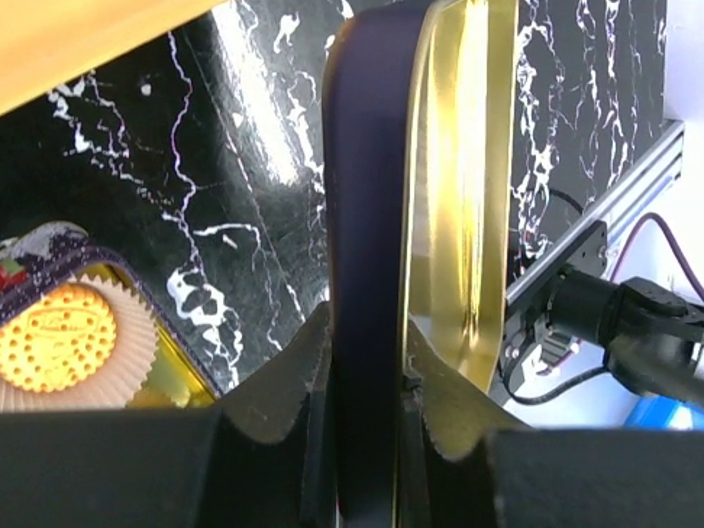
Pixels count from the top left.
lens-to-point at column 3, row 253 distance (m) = 0.234
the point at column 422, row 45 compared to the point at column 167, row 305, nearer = point at column 422, row 45
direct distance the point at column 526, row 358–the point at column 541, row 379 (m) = 0.063
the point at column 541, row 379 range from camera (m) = 0.610
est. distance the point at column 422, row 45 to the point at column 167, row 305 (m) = 0.242
